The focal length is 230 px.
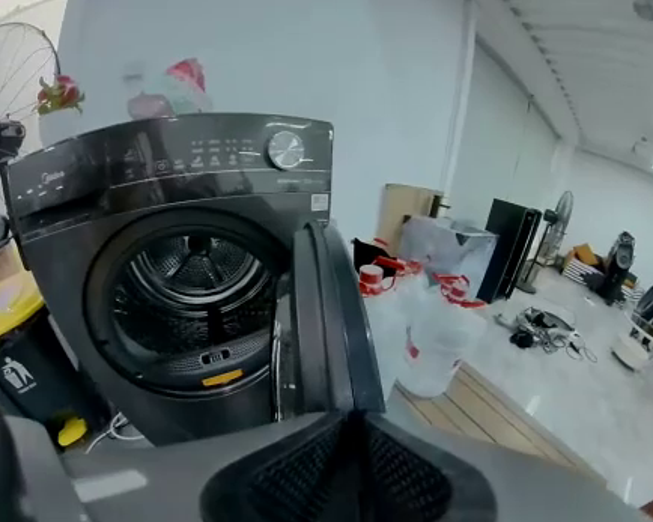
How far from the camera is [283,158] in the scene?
378 millimetres

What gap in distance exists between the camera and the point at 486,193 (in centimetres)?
212.4

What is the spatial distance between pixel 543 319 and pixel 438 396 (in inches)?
61.65

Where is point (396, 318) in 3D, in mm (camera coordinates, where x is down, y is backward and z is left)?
(148, -563, -183)

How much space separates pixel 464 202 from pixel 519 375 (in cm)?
163.4

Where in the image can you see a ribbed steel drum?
[194,264]

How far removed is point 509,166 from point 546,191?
1.644 m

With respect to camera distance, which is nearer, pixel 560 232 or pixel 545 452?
pixel 545 452

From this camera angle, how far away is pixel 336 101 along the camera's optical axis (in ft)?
3.556

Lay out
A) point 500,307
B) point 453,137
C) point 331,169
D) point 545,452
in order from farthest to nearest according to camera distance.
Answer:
1. point 500,307
2. point 453,137
3. point 545,452
4. point 331,169

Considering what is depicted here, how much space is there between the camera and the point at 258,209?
40.6 centimetres

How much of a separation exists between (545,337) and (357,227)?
1.762m

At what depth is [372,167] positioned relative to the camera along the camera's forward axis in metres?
1.309

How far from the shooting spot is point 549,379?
95.6 cm

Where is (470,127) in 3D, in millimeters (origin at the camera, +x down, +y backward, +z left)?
(-1233, -1677, -1198)

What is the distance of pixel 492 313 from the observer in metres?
1.701

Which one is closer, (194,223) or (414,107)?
(194,223)

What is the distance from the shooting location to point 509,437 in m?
0.609
